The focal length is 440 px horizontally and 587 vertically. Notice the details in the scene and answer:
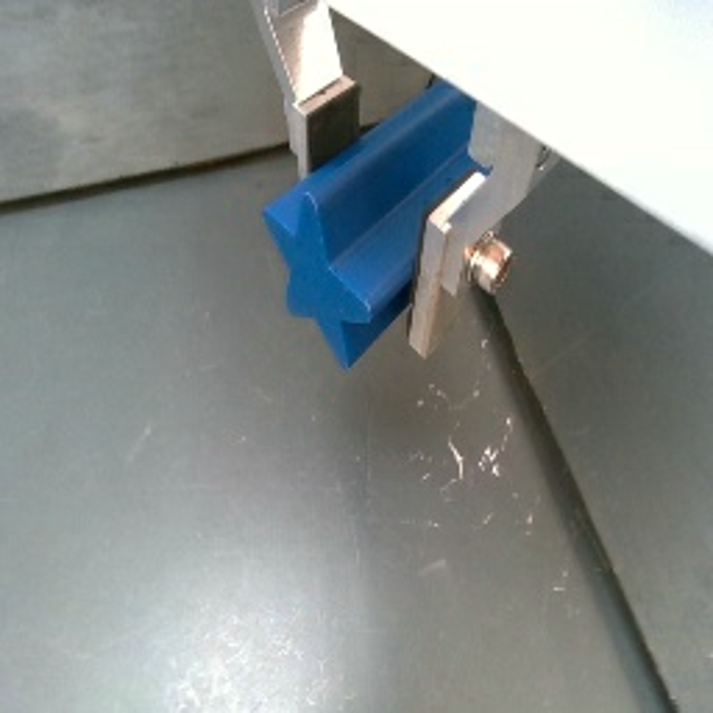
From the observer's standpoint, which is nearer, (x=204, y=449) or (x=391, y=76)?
(x=204, y=449)

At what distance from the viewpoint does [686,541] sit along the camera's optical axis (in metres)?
0.148

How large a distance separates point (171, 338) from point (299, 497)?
93mm

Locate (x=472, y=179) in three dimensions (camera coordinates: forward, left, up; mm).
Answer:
(110, -31, 34)

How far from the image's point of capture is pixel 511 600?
0.167m

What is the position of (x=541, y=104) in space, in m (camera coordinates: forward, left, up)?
(0.069, -0.031, 0.031)

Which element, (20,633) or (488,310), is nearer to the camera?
(20,633)

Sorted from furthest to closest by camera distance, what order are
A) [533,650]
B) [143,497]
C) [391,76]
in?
[391,76] > [143,497] > [533,650]

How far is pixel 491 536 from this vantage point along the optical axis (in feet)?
0.582

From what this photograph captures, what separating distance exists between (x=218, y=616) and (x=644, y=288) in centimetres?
19.2

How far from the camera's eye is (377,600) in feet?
0.547

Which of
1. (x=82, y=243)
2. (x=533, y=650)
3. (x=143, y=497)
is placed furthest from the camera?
(x=82, y=243)

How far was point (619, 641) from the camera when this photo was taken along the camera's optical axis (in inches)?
6.32

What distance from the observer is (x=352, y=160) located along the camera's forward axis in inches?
5.08

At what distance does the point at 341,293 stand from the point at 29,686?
154 millimetres

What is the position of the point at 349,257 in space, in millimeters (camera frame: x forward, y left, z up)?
(126, 0, 22)

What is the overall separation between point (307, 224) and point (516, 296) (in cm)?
12.7

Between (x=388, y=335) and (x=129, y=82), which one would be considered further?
(x=129, y=82)

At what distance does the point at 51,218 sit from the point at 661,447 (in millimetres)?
320

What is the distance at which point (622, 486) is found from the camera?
0.164 m

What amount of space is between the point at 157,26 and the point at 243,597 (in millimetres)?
238

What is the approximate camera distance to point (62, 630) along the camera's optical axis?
16.2 centimetres

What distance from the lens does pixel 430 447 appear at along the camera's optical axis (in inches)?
7.66
